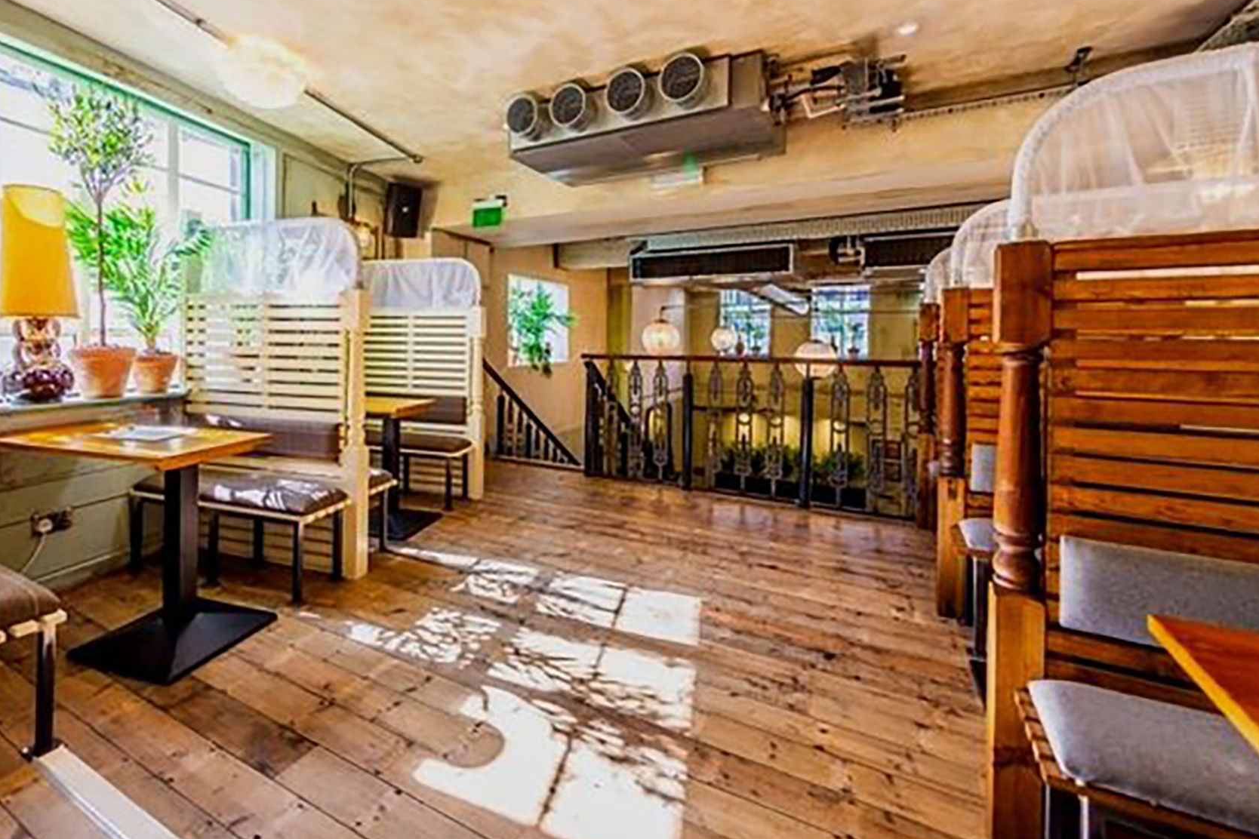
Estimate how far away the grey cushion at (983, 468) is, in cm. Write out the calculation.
Endpoints: (983, 444), (980, 493)
Physical size ≈ 21.3 cm
Apparent size = √((983 - 980)² + (493 - 444)²) = 49 px
Focal length ≈ 610 px
Distance from the camera = focal length · physical size / apparent size = 610 · 21.3 / 49 = 265.2 cm
